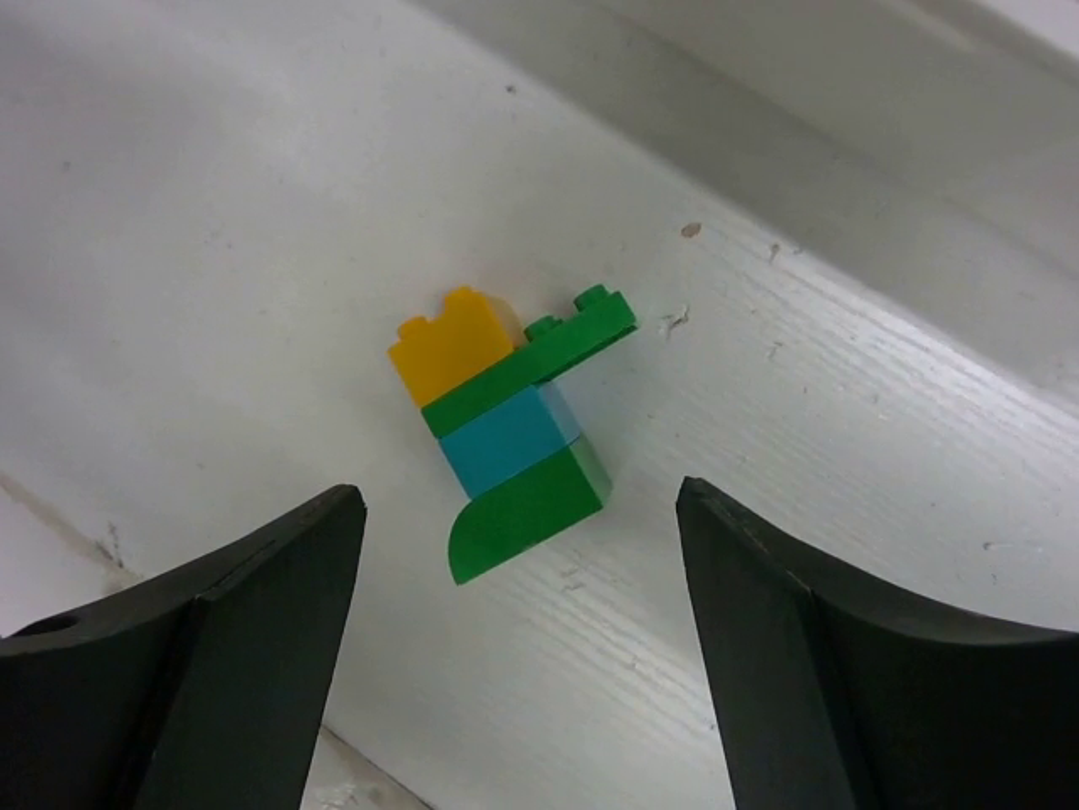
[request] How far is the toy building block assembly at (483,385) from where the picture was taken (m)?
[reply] 0.179 m
